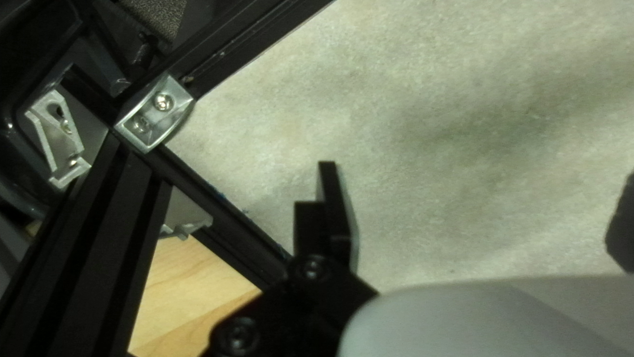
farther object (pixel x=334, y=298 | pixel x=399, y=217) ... pixel x=399, y=217
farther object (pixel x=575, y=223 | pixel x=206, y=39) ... pixel x=575, y=223
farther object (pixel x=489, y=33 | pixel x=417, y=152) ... pixel x=417, y=152
